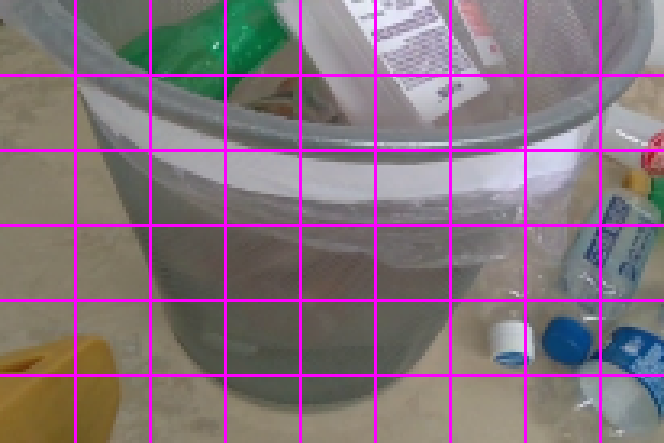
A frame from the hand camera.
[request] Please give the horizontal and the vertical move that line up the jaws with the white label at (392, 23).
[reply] 1 mm to the right, 12 mm up
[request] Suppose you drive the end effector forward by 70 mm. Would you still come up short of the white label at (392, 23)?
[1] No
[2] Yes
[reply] [2] Yes
